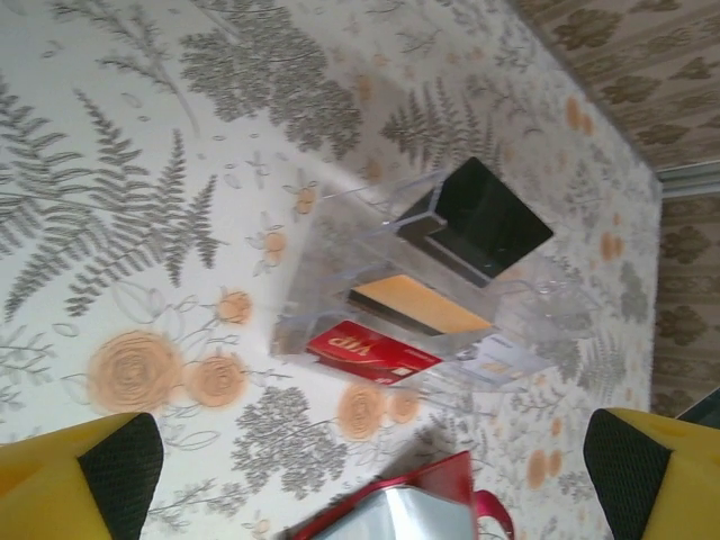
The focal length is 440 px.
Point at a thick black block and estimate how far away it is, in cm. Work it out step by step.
Pixel: (489, 219)
Opposite edges: (440, 263), (510, 190)
Apparent size = √((510 - 440)² + (263 - 190)²) = 101 px
Real size ≈ 5.1 cm
Distance from the camera = focal length × real size / apparent size = 440 × 5.1 / 101 = 22.2 cm
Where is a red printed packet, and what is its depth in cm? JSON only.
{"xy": [371, 352], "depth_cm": 26.0}
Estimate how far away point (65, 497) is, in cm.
6.6
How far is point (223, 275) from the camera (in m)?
0.23
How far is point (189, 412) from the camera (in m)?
0.22
